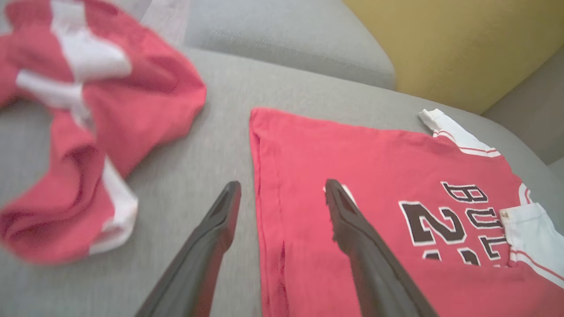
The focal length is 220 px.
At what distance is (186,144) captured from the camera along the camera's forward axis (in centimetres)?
18.7

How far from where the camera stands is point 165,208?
152 millimetres

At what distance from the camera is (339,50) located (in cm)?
52.4

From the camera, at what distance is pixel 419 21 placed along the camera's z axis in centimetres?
59.3

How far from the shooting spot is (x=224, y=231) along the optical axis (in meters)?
0.079

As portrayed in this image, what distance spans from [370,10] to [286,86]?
75.2 cm

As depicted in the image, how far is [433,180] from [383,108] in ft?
0.462

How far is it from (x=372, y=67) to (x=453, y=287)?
0.537 meters

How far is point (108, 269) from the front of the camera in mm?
124

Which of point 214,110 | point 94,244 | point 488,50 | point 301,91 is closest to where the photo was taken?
point 94,244

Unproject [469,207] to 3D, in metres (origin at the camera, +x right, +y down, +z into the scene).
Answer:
(0.221, 0.047, 0.245)

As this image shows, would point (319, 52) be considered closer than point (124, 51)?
No

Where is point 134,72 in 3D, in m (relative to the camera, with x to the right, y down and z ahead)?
(-0.109, -0.070, 0.154)

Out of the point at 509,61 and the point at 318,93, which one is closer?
the point at 318,93

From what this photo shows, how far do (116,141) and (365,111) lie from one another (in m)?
0.293

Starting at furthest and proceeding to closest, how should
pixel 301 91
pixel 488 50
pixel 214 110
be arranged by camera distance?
pixel 488 50
pixel 301 91
pixel 214 110

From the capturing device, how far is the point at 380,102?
348 millimetres

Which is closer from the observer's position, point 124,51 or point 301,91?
point 124,51

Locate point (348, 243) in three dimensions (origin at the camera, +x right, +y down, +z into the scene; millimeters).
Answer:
(25, 28, 79)

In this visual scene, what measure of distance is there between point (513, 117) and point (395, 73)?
1.263 feet

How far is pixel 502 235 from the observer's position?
0.237m

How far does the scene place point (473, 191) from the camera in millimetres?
264

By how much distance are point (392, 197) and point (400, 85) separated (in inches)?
22.45
